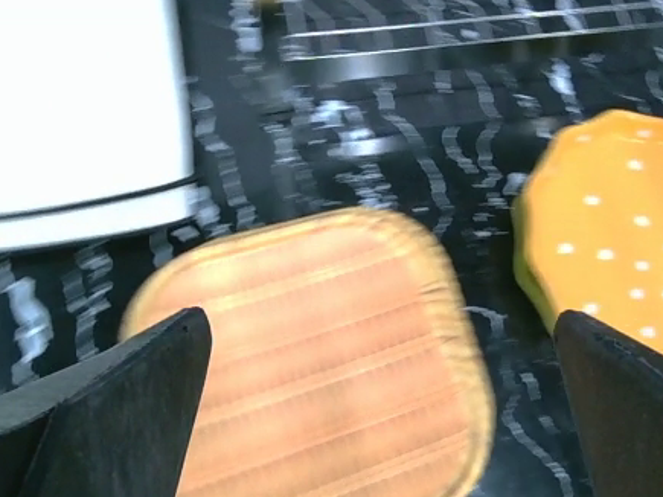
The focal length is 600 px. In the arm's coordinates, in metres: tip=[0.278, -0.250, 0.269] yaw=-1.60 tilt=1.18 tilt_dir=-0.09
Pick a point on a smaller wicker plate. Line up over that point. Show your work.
Smaller wicker plate: at (343, 429)
Spot straight below the gripper: (333, 397)
Offset right in the image ≈ 0.007 m
Offset up in the image ≈ -0.019 m
Image right, in the arm's axes = (cos(yaw), sin(yaw)) = (cos(-1.60), sin(-1.60)) = (-0.029, -1.000)
Image up, in the arm's axes = (-sin(yaw), cos(yaw)) = (1.000, -0.029)
Move = offset right × image right + offset up × image up = 0.007 × (-0.029, -1.000) + (-0.019) × (1.000, -0.029) = (-0.019, -0.006) m
Target = tip + move = (0.278, -0.250) + (-0.019, -0.006) = (0.259, -0.256) m
Distance to move = √((-0.019)² + (-0.006)²) = 0.01992 m
Lined up to begin with (within 0.02 m)? 0.01992 < 0.02, so yes
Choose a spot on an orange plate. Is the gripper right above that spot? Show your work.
Orange plate: at (642, 227)
Spot straight below the gripper: (333, 397)
Offset right in the image ≈ 0.217 m
Offset up in the image ≈ 0.124 m
Image right, in the arm's axes = (cos(yaw), sin(yaw)) = (cos(-1.60), sin(-1.60)) = (-0.029, -1.000)
Image up, in the arm's axes = (-sin(yaw), cos(yaw)) = (1.000, -0.029)
Move = offset right × image right + offset up × image up = 0.217 × (-0.029, -1.000) + 0.124 × (1.000, -0.029) = (0.118, -0.221) m
Target = tip + move = (0.278, -0.250) + (0.118, -0.221) = (0.396, -0.471) m
Distance to move = √(0.118² + (-0.221)²) = 0.251 m
Lined up (within 0.02 m)? 0.251 ≥ 0.02, so no
